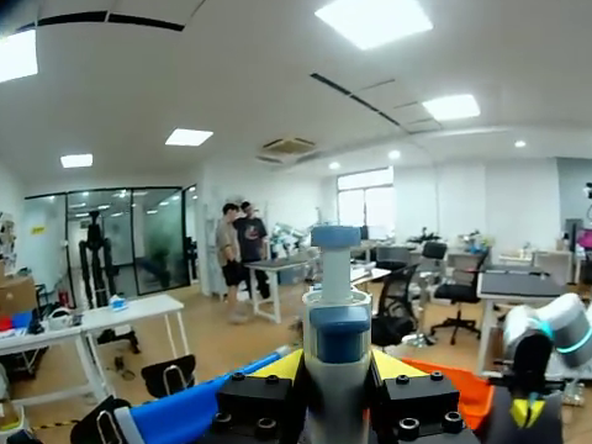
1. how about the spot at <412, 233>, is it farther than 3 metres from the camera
yes
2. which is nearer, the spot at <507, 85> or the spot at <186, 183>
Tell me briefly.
The spot at <507, 85>, I think.
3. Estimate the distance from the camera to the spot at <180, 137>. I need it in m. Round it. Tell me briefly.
The spot at <180, 137> sits about 3.4 metres away.
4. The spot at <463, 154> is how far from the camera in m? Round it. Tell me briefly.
I'd estimate 4.1 metres.
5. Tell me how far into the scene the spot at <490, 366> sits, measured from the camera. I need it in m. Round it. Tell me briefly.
Roughly 1.5 metres from the viewpoint.
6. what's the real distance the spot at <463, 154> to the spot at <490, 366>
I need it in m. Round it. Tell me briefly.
4.0 metres or so.
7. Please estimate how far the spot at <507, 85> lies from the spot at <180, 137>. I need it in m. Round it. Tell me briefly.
Estimated: 4.1 metres.
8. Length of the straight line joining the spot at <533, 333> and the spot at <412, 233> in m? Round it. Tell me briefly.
Approximately 5.4 metres.
